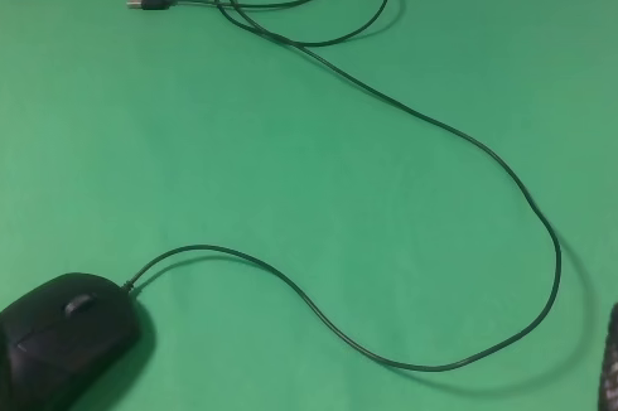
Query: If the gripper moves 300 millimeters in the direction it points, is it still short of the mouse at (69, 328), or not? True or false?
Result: False.
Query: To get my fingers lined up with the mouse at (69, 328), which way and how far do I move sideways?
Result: 107 millimeters to the left, roughly.
